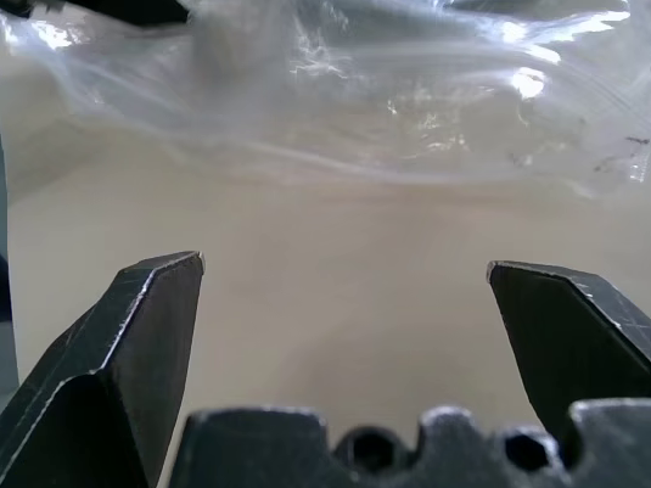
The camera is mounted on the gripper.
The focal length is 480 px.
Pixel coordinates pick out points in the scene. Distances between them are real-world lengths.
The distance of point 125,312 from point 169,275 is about 1.5 cm.
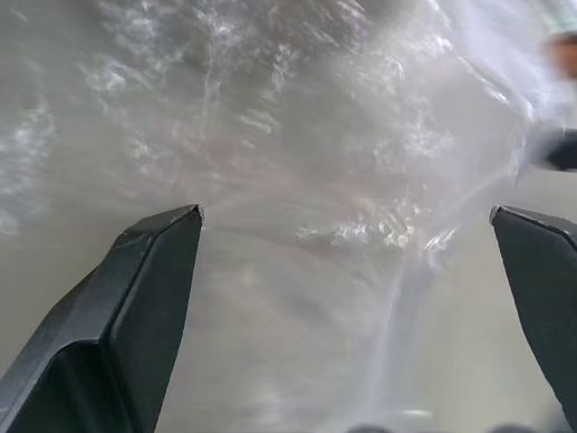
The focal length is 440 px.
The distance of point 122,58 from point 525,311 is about 10.3 cm.
